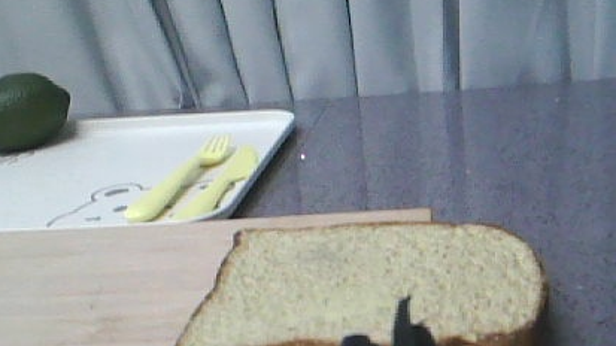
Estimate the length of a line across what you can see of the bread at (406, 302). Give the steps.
True size ≈ 14.0 cm
Edge pixels: (190, 319), (546, 292)
Size in the image = √((546 − 190)² + (319 − 292)²) = 357 px
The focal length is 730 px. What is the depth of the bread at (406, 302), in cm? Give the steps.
Distance = focal length × true size / size in the image = 730 × 14.0 / 357 = 28.6 cm
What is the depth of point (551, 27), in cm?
73.2
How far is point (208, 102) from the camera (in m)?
0.796
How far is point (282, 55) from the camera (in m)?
0.781
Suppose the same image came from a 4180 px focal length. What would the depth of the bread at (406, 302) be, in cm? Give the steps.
Distance = focal length × true size / size in the image = 4180 × 14.0 / 357 = 163.9 cm
